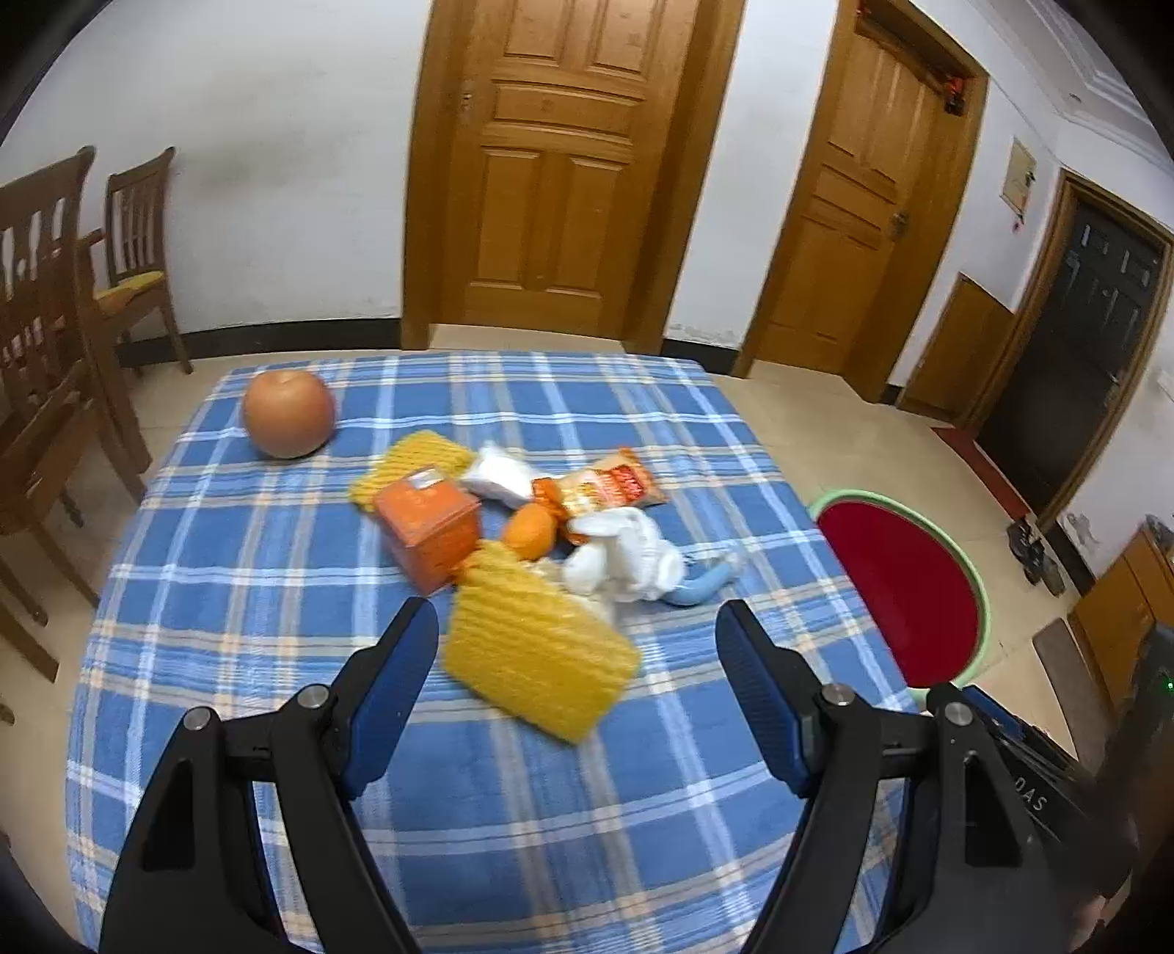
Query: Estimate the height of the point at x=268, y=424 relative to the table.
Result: 0.040 m
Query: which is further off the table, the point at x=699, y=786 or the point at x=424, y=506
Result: The point at x=424, y=506
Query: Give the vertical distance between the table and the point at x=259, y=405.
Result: 0.052 m
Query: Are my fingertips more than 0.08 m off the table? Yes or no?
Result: Yes
